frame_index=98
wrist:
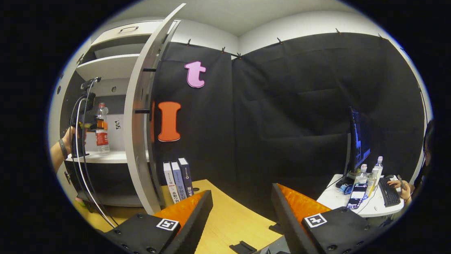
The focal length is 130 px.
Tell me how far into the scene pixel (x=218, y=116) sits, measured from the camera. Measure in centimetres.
~106.4 centimetres
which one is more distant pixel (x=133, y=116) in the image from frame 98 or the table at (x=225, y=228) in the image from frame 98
The table at (x=225, y=228) in the image from frame 98
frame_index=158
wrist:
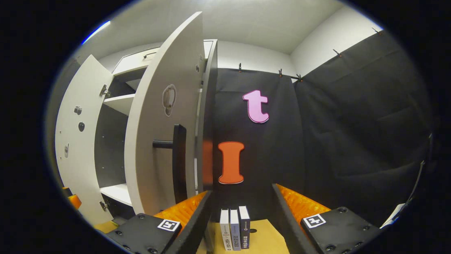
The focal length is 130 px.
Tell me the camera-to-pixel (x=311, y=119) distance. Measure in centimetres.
~80.4 centimetres
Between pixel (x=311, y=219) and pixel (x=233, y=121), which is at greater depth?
Pixel (x=233, y=121)
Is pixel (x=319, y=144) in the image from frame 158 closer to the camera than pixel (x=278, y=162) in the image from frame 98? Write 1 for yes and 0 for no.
1
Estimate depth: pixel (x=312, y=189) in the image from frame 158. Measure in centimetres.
~65.4 centimetres
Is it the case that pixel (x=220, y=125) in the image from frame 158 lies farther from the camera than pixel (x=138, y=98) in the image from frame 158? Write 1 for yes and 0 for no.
1
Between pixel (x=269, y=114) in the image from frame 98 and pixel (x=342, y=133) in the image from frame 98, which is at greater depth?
Pixel (x=269, y=114) in the image from frame 98
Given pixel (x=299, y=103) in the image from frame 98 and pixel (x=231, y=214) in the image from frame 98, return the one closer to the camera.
Pixel (x=231, y=214) in the image from frame 98
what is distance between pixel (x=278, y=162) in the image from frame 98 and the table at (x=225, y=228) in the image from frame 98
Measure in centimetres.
~66.0 centimetres
